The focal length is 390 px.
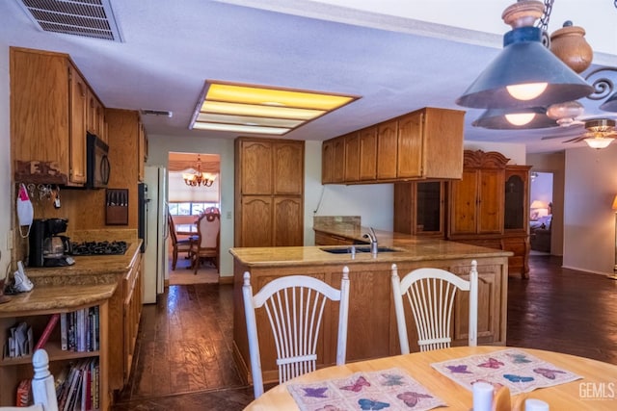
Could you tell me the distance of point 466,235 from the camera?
233 inches

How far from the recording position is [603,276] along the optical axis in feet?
21.4

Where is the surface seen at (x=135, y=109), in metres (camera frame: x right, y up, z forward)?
(-1.63, 0.91, 3.72)

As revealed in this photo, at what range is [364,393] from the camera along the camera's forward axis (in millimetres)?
1285

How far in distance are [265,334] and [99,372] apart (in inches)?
41.8

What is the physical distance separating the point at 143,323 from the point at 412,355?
336 centimetres

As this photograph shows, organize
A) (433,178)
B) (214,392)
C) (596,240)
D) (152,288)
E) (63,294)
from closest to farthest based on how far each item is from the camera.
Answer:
1. (63,294)
2. (214,392)
3. (433,178)
4. (152,288)
5. (596,240)

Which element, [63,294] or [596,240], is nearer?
[63,294]

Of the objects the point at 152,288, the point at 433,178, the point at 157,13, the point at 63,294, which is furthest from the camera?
the point at 152,288

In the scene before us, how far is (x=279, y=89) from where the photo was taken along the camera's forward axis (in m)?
2.94

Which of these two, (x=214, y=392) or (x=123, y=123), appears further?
(x=123, y=123)

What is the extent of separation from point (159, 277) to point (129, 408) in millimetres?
2772

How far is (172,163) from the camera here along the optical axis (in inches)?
360

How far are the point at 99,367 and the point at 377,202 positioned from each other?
185 inches

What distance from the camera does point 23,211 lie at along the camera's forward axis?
2232 millimetres

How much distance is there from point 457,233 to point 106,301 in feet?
16.3

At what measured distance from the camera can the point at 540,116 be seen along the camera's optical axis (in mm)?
1439

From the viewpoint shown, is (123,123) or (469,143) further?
(469,143)

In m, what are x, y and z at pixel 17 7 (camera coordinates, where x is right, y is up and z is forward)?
(-1.29, 0.88, 1.75)

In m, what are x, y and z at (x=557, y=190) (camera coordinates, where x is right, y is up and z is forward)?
(5.54, 0.34, 8.74)

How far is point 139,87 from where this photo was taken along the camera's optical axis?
2967 mm

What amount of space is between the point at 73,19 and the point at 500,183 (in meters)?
5.93

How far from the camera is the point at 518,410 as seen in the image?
1028mm
